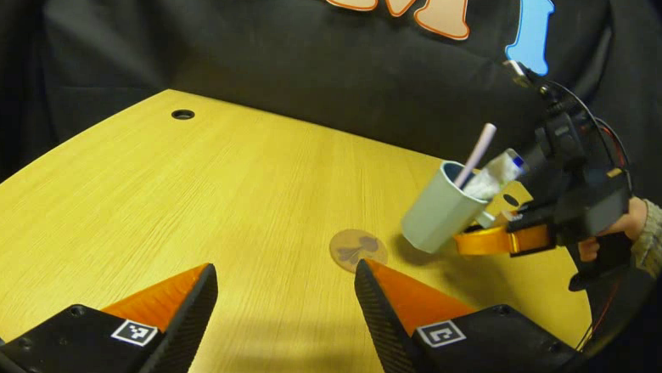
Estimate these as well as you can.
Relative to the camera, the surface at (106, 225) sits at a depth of 23.1 centimetres.
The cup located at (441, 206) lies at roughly 27.8 centimetres from the camera.
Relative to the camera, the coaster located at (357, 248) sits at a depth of 34.5 centimetres.
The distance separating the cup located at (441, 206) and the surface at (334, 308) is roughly 16.5 centimetres.
